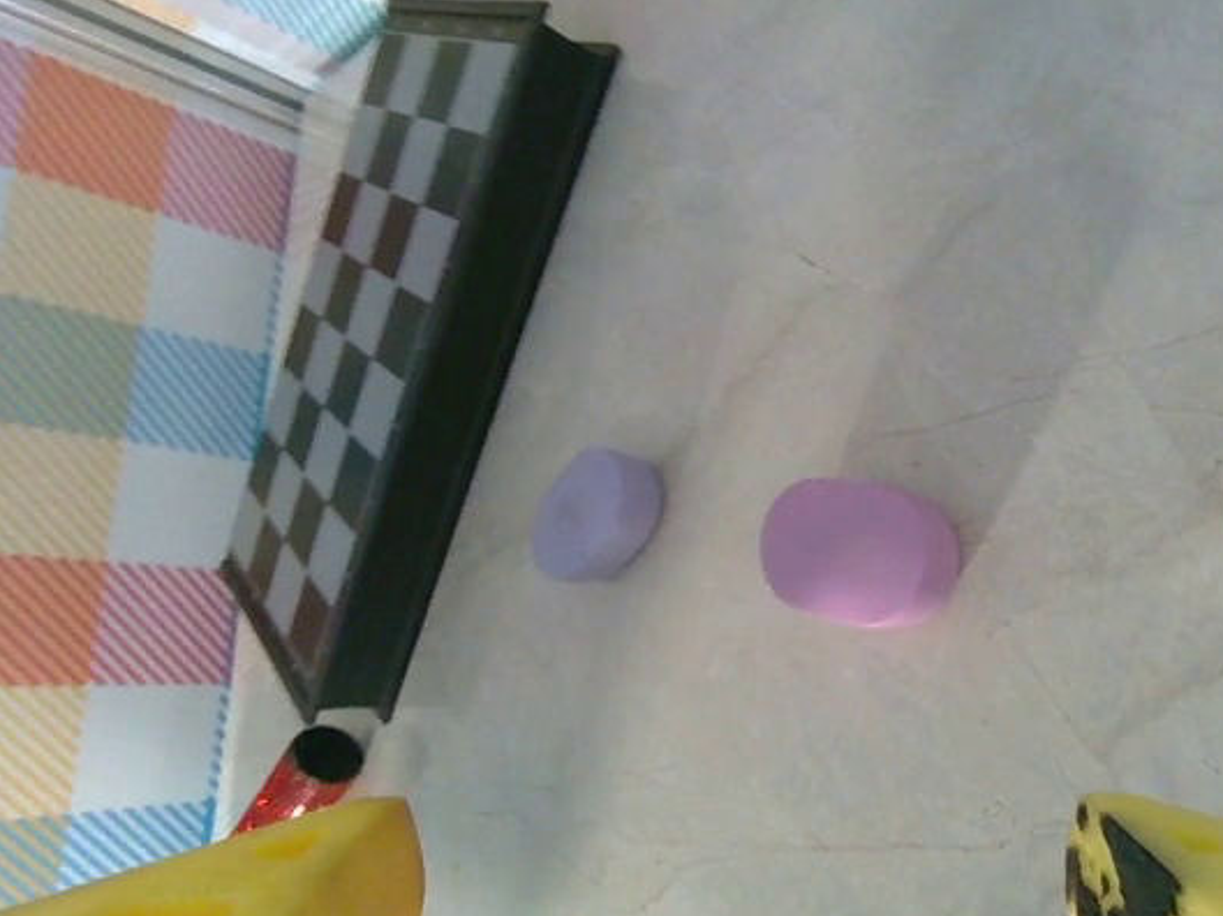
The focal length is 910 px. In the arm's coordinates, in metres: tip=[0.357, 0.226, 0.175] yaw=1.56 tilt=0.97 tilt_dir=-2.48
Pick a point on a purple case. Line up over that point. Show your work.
Purple case: pixel (861, 551)
Where the gripper would land: (1212, 774)
Gap right in the picture: about -0.076 m
Gap up in the picture: about 0.059 m
Picture right, in the arm's axes = (cos(yaw), sin(yaw)) = (cos(1.56), sin(1.56)) = (0.011, 1.000)
Picture up, in the arm's axes = (-sin(yaw), cos(yaw)) = (-1.000, 0.011)
Move = gap right * picture right + gap up * picture up = -0.076 * (0.011, 1.000) + 0.059 * (-1.000, 0.011) = (-0.060, -0.075) m
Target = tip + move = (0.357, 0.226) + (-0.060, -0.075) = (0.297, 0.151) m
Distance to move = sqrt((-0.060)^2 + (-0.075)^2) = 0.096 m
Already lined up (within 0.02 m)? 0.096 >= 0.02, so no
